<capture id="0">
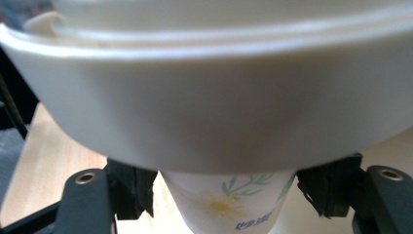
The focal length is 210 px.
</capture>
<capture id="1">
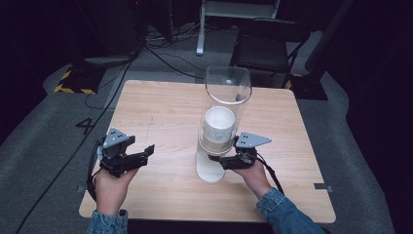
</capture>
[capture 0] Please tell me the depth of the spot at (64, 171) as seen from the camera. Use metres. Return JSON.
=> {"estimate_m": 0.250}
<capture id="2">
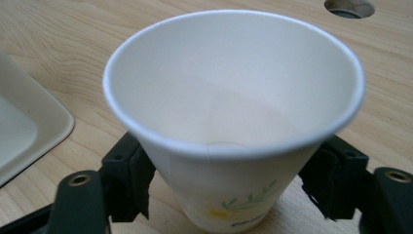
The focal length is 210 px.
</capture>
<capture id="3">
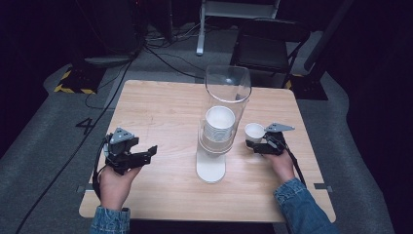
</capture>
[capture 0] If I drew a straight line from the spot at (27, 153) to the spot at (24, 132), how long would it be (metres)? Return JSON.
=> {"estimate_m": 0.054}
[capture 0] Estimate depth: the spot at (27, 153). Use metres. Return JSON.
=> {"estimate_m": 0.280}
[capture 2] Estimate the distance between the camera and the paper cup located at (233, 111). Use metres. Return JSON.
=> {"estimate_m": 0.096}
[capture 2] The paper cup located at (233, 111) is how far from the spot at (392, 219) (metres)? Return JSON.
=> {"estimate_m": 0.062}
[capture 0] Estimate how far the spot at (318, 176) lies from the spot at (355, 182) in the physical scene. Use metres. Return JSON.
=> {"estimate_m": 0.011}
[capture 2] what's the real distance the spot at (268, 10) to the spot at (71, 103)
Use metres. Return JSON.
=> {"estimate_m": 0.214}
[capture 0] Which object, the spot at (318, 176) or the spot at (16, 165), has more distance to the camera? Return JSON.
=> {"estimate": "spot at (16, 165)"}
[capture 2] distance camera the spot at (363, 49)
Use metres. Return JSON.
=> {"estimate_m": 0.185}
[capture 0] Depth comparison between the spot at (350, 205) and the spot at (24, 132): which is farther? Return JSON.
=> {"estimate": "spot at (24, 132)"}
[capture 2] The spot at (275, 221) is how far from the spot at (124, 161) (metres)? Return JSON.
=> {"estimate_m": 0.087}
